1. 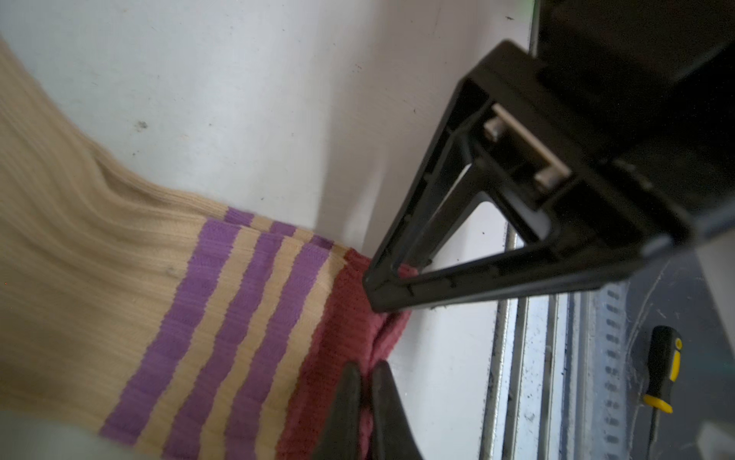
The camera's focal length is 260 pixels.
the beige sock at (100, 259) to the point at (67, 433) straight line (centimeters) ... 6.1
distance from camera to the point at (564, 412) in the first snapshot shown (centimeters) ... 17.9
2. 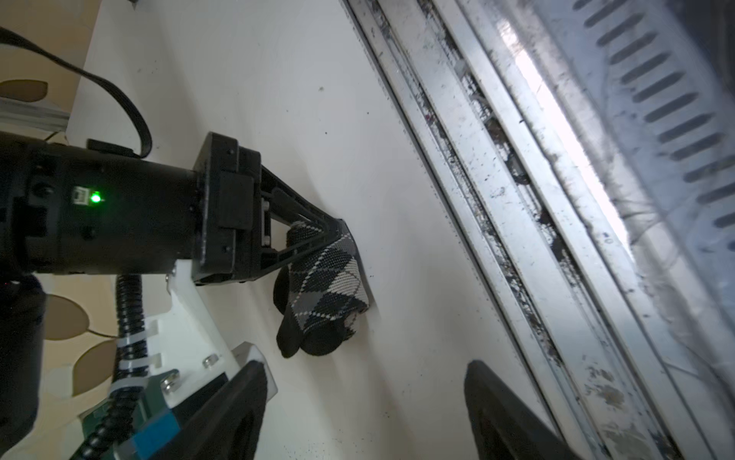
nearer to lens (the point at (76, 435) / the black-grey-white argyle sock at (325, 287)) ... black-grey-white argyle sock at (325, 287)
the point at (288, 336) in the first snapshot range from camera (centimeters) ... 11.9
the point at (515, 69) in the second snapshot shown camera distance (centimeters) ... 15.2
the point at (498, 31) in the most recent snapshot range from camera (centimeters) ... 15.5
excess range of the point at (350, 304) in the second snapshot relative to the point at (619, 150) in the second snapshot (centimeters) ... 5.4
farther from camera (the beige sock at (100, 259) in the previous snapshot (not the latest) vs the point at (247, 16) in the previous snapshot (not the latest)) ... point at (247, 16) in the previous snapshot (not the latest)
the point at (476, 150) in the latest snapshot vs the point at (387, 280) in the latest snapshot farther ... point at (387, 280) in the latest snapshot
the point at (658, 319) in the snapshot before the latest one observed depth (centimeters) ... 23.1
